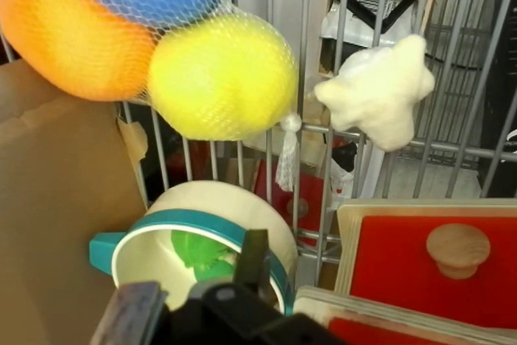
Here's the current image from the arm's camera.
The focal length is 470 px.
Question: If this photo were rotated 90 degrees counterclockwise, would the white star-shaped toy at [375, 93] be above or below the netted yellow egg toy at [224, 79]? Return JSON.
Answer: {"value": "above"}

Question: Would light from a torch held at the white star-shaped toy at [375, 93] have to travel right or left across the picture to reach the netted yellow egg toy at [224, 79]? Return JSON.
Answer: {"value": "left"}

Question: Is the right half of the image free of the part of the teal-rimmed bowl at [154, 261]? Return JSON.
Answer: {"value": "yes"}

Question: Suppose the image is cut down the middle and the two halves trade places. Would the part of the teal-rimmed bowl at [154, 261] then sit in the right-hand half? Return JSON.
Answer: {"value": "yes"}

